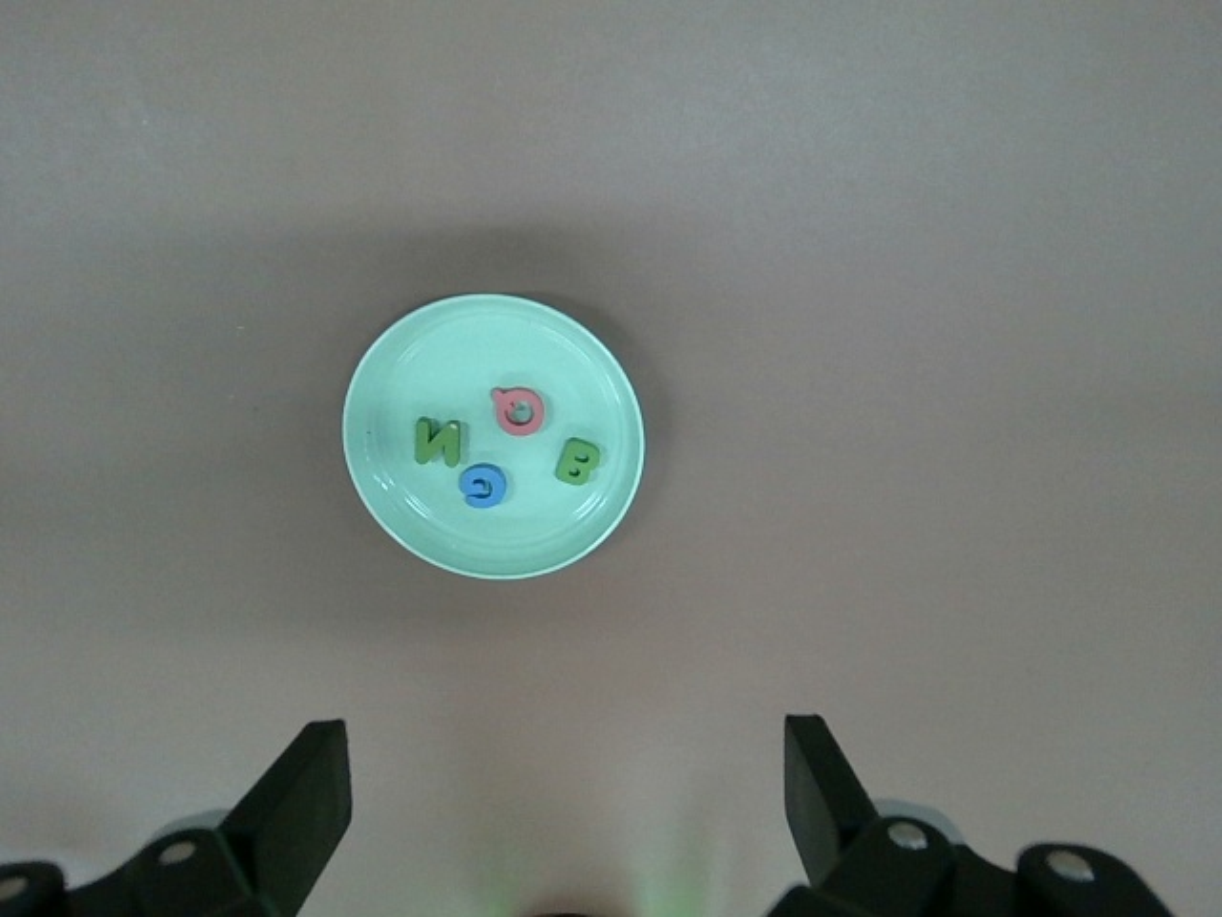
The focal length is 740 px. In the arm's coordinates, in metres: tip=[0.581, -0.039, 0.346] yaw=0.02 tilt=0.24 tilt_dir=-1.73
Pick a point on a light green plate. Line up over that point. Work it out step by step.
Light green plate: pixel (440, 362)
Where the gripper would land: (613, 377)
Error right in the image ≈ -0.115 m
Error up in the image ≈ 0.009 m
Image right, in the arm's axes = (cos(yaw), sin(yaw)) = (cos(0.02), sin(0.02)) = (1.000, 0.020)
Image up, in the arm's axes = (-sin(yaw), cos(yaw)) = (-0.020, 1.000)
Move = error right × image right + error up × image up = -0.115 × (1.000, 0.020) + 0.009 × (-0.020, 1.000) = (-0.115, 0.007) m
Target = tip + move = (0.581, -0.039) + (-0.115, 0.007) = (0.466, -0.032) m
Distance to move = √((-0.115)² + 0.007²) = 0.115 m
Lined up to begin with (within 0.02 m)? 0.115 ≥ 0.02, so no
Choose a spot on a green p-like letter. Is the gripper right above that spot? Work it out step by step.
Green p-like letter: pixel (434, 438)
Where the gripper would land: (613, 377)
Error right in the image ≈ -0.122 m
Error up in the image ≈ -0.043 m
Image right, in the arm's axes = (cos(yaw), sin(yaw)) = (cos(0.02), sin(0.02)) = (1.000, 0.020)
Image up, in the arm's axes = (-sin(yaw), cos(yaw)) = (-0.020, 1.000)
Move = error right × image right + error up × image up = -0.122 × (1.000, 0.020) + (-0.043) × (-0.020, 1.000) = (-0.121, -0.045) m
Target = tip + move = (0.581, -0.039) + (-0.121, -0.045) = (0.460, -0.084) m
Distance to move = √((-0.121)² + (-0.045)²) = 0.129 m
Lined up (within 0.02 m)? 0.129 ≥ 0.02, so no
